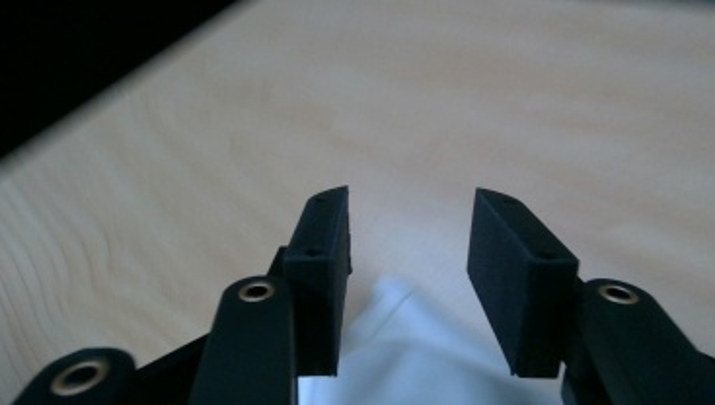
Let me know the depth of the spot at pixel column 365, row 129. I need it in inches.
Roughly 10.7 inches
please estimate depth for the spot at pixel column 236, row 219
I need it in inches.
Roughly 9.8 inches
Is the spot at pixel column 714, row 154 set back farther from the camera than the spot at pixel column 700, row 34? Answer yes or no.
No
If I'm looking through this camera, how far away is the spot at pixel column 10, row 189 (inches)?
Roughly 13.1 inches
